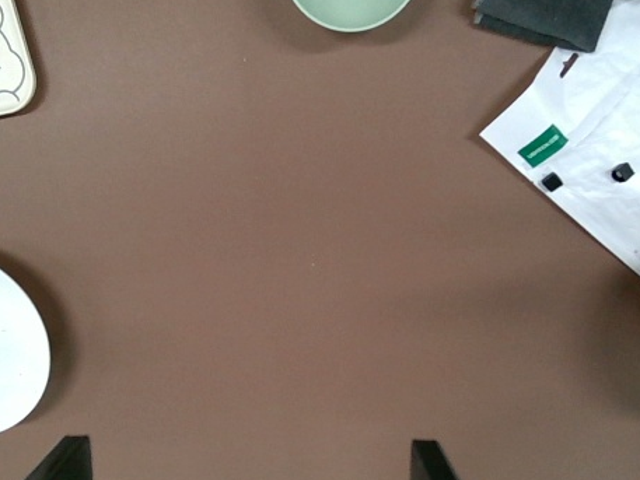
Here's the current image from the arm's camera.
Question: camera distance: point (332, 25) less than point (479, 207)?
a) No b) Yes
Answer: b

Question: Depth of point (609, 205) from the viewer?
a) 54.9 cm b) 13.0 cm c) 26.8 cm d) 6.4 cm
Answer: a

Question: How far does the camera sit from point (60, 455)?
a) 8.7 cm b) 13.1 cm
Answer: b

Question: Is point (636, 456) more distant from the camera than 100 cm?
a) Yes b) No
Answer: b

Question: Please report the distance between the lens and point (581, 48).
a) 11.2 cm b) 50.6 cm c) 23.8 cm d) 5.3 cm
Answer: b

